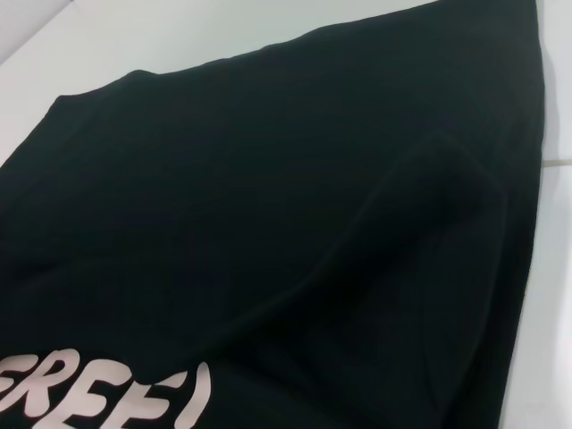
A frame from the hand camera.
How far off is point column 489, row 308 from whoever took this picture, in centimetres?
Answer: 25.8
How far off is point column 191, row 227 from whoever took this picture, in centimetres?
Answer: 38.6
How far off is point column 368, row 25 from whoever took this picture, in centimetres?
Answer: 49.5
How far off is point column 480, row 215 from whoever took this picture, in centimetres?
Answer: 29.8
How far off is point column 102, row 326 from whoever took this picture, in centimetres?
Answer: 34.9
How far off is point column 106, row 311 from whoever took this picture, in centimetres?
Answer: 35.7
